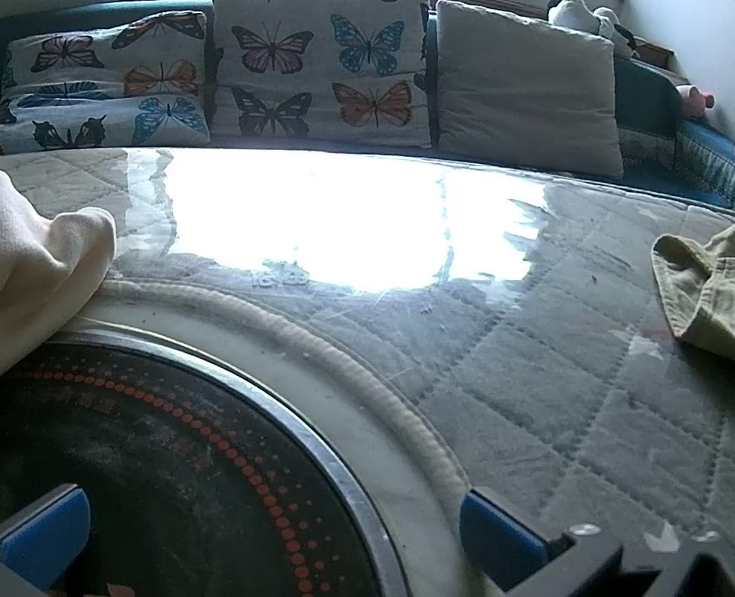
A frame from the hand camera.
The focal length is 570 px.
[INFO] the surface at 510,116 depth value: 158.8 centimetres
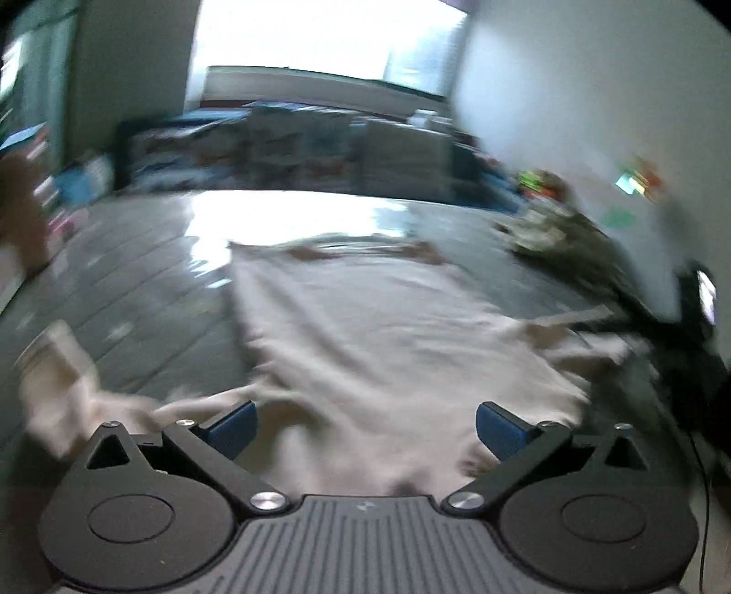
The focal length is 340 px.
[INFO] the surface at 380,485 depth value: 18.1 centimetres
